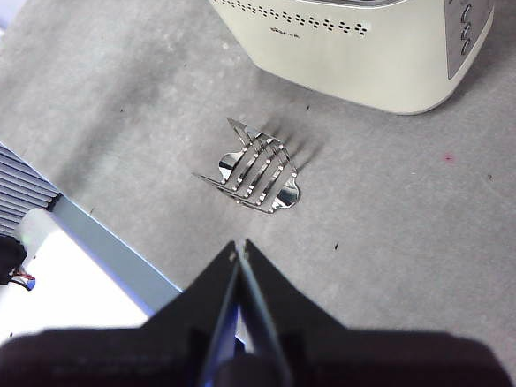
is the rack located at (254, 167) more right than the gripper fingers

Yes

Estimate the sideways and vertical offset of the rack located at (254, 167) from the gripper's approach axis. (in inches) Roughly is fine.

Right: 1 in, down: 4 in

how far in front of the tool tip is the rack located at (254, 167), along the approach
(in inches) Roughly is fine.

13 in

